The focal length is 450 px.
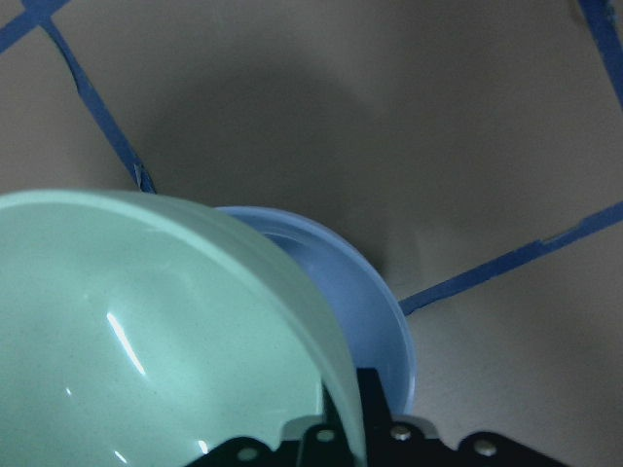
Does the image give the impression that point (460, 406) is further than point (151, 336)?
Yes

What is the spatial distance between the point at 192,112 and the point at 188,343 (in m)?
0.123

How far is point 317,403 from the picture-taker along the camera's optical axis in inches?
7.34

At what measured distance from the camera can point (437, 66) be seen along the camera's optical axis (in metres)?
0.223

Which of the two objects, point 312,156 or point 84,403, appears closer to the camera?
point 84,403

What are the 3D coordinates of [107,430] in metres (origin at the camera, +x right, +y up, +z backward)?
(-0.089, -0.084, -0.194)

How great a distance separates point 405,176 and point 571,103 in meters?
0.087

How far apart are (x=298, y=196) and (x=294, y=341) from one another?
0.089 meters

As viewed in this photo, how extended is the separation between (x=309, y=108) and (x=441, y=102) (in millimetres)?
67

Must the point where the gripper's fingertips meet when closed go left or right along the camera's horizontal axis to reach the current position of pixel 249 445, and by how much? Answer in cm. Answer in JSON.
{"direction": "left", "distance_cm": 2.8}

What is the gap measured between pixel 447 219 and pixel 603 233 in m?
0.081

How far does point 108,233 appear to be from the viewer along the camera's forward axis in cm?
17.6

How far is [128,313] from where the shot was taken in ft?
0.636

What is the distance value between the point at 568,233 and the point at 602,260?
24mm

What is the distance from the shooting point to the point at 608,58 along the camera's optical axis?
0.215 m

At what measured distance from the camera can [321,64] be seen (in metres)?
0.229

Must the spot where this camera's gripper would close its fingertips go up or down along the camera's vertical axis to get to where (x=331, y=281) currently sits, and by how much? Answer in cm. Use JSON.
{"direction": "up", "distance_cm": 3.2}

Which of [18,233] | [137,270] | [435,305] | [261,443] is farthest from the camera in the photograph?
[435,305]

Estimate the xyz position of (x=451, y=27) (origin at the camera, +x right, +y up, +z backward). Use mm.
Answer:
(66, 100, -218)

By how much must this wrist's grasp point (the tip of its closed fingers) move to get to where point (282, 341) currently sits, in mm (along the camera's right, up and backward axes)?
(-26, 13, -30)

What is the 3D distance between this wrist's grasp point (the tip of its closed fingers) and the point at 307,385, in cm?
3.3

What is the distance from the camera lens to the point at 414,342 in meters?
0.266

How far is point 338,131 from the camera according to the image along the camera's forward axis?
23.7cm

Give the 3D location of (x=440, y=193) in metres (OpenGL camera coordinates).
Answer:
(0.067, 0.022, -0.240)

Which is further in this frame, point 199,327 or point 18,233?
point 199,327

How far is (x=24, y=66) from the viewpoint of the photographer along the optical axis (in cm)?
24.5

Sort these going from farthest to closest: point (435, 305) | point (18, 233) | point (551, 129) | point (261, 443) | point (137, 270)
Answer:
point (435, 305) → point (551, 129) → point (137, 270) → point (18, 233) → point (261, 443)
